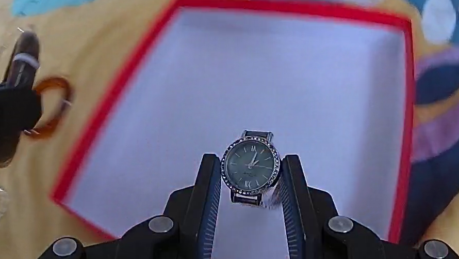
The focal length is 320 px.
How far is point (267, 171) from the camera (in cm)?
11.1
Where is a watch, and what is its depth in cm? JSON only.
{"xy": [249, 165], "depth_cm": 11.3}
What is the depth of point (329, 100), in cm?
22.7
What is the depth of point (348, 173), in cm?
18.9
